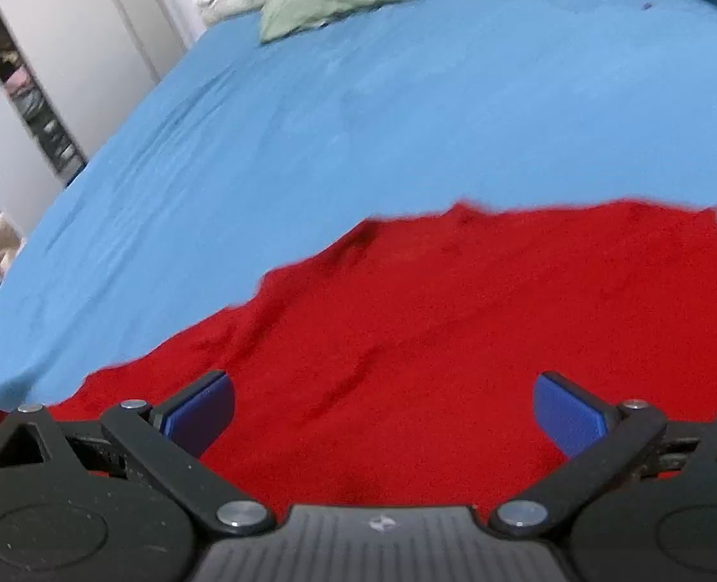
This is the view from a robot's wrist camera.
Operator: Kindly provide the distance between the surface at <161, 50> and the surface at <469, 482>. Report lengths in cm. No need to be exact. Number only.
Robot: 155
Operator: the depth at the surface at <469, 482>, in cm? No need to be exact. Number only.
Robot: 21
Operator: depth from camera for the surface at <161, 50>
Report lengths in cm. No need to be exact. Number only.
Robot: 130
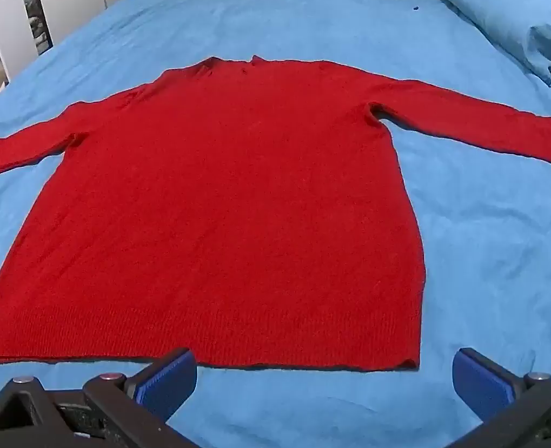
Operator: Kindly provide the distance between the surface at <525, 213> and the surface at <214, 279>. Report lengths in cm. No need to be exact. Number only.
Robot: 32
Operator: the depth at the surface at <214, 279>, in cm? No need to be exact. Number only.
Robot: 32
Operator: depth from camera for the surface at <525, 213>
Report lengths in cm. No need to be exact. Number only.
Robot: 36
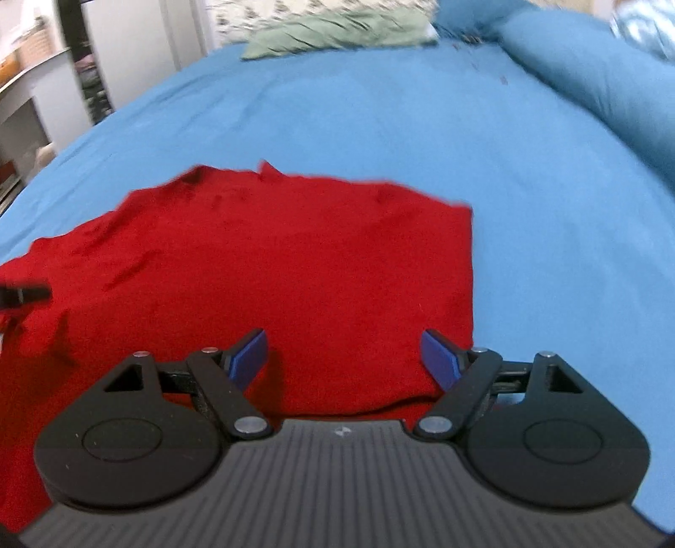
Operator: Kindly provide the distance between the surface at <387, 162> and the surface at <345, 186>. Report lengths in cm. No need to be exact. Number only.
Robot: 6
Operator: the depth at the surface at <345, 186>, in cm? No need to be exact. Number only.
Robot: 23
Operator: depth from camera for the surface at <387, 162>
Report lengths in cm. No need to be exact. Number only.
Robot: 27
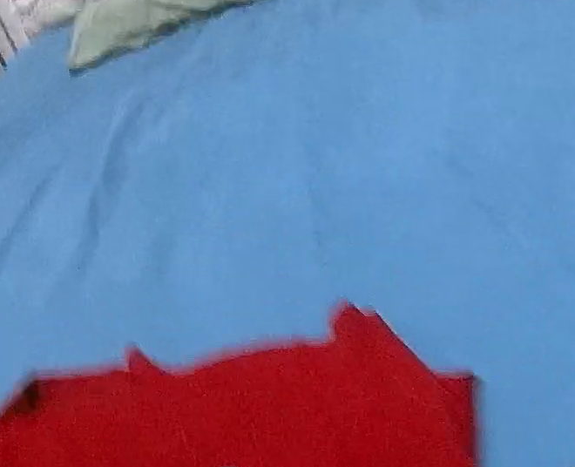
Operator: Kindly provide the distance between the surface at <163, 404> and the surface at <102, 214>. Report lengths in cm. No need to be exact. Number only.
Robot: 27
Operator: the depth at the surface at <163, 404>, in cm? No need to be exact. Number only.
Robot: 31
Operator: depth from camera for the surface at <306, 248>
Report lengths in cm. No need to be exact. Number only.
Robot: 38
